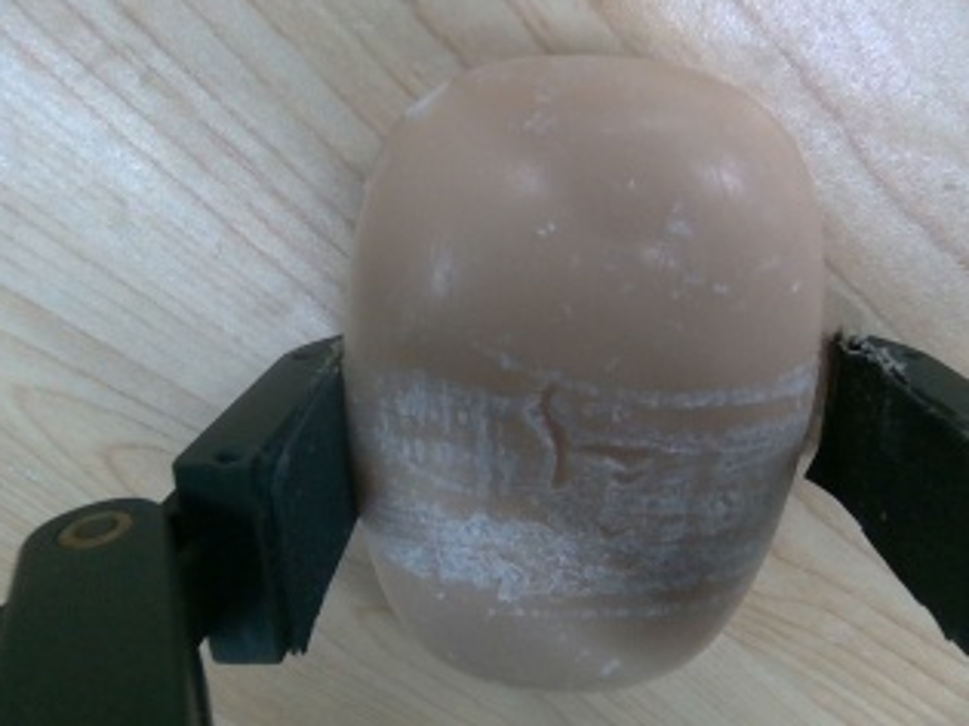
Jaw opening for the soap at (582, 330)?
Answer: 0.055 m
